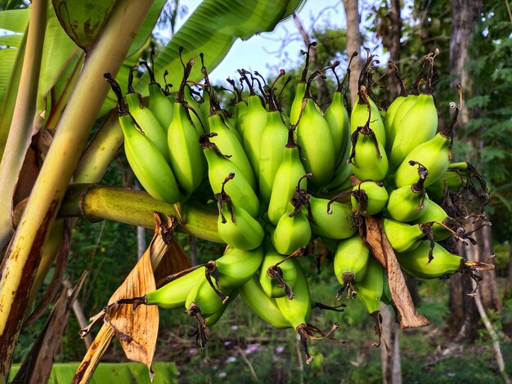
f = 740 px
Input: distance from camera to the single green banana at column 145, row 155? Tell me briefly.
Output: Approximately 32.6 inches.
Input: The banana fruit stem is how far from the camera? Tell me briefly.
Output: Roughly 34.1 inches.
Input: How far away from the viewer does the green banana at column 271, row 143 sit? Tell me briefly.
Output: 33.0 inches or so.
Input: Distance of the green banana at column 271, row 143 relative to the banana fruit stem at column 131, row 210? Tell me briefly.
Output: Roughly 7.2 inches.
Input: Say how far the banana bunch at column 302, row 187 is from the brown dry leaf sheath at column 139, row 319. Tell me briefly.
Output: Roughly 9.3 inches.
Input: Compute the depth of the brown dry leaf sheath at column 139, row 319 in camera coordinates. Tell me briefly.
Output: Approximately 32.8 inches.
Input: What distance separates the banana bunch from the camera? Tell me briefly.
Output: That's 31.5 inches.
